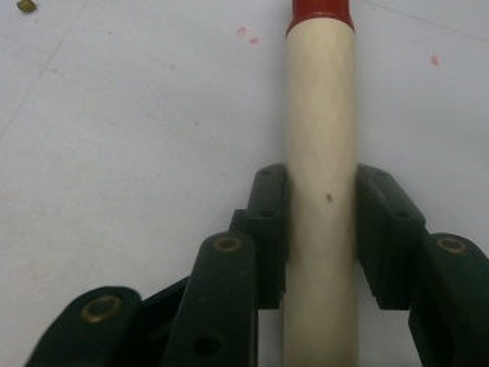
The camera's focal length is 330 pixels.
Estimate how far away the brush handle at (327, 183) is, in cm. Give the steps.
Actual size ≈ 1.7 cm
Edge pixels: (289, 183), (353, 183)
Size in the image = 353 − 289 = 64 px
Depth = focal length × actual size / size in the image = 330 × 1.7 / 64 = 8.8 cm
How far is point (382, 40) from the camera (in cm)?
13.1
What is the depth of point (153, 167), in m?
0.113
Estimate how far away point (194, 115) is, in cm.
11.9
